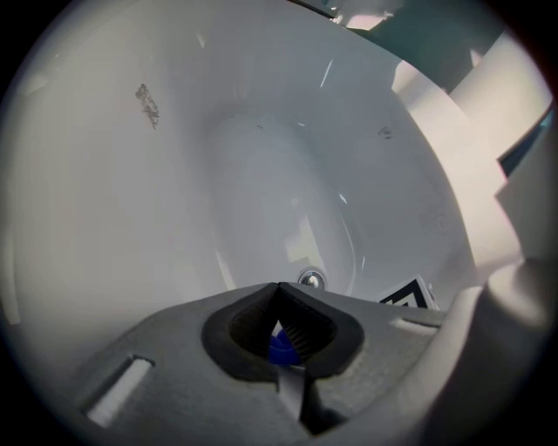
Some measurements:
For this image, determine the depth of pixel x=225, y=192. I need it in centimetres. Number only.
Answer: 29.3
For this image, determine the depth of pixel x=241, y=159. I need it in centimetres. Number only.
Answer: 34.2
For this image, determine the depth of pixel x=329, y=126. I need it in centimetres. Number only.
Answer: 39.3
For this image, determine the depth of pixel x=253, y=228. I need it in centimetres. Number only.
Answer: 28.1
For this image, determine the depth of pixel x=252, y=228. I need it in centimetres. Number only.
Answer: 28.0
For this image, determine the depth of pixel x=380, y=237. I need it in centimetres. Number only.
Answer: 30.0
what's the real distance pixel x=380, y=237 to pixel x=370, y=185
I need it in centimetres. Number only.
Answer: 14.5
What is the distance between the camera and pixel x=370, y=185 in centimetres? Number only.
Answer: 31.8
